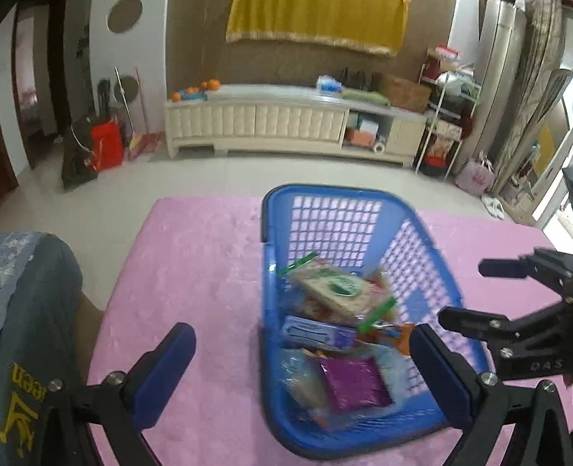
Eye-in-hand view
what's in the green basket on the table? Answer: The basket is blue, not green, and it holds several packets that look like snacks.
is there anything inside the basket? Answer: Yes, there are several packets in it.
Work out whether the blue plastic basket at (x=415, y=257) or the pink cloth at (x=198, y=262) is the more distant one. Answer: Between the blue plastic basket at (x=415, y=257) and the pink cloth at (x=198, y=262), the more distant from the lens is the pink cloth.
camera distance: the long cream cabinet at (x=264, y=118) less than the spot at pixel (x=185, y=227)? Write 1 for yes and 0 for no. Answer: 0
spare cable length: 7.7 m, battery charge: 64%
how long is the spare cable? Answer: The spare cable is 7.7 m long.
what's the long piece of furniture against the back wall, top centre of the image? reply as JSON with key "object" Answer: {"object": "low cream cabinet"}
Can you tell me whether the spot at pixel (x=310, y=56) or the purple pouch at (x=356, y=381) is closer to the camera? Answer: Of the spot at pixel (x=310, y=56) and the purple pouch at (x=356, y=381), the camera is closer to the purple pouch at (x=356, y=381).
